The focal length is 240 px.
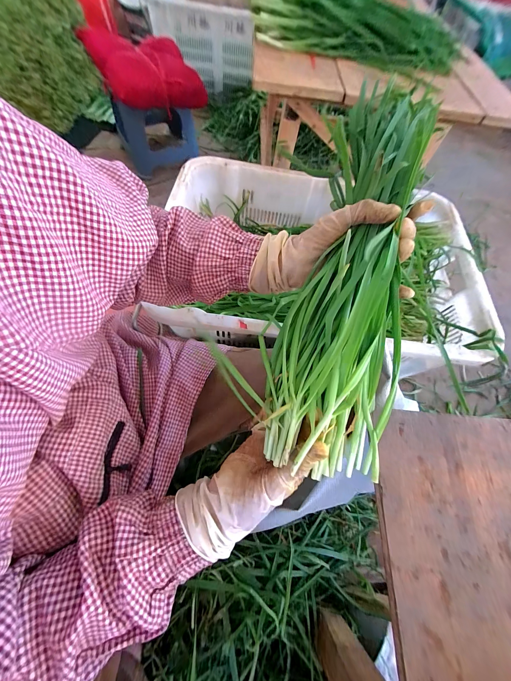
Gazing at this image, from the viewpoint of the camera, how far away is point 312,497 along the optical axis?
0.318 meters

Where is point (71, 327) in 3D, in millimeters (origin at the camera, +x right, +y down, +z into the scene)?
(-158, -12, 208)

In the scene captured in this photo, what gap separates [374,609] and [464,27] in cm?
239.4

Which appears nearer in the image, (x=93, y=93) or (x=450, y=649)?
(x=450, y=649)

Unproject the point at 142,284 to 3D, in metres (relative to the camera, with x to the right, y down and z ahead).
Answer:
(-0.135, -0.067, 0.291)

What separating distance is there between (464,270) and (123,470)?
72.1 centimetres

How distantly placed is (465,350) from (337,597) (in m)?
0.498

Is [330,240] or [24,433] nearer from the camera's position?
[24,433]

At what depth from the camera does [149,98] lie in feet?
2.951

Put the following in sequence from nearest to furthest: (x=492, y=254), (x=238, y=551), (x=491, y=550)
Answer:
1. (x=491, y=550)
2. (x=238, y=551)
3. (x=492, y=254)

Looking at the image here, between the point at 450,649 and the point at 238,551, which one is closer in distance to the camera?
the point at 450,649

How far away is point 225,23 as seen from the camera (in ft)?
4.001

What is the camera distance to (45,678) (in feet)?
0.549

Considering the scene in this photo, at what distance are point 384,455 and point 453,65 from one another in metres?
0.888

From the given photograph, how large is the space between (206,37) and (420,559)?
6.983 ft

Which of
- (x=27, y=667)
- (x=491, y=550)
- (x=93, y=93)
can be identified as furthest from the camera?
(x=93, y=93)

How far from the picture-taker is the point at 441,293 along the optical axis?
563 mm

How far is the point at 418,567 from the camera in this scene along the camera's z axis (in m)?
0.219

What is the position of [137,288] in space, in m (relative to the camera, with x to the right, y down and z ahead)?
(-0.141, -0.061, 0.288)

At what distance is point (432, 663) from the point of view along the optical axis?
0.636ft

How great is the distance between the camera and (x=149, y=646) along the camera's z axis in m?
0.409

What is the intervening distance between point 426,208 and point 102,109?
6.050 feet

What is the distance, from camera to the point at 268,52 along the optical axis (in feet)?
1.851
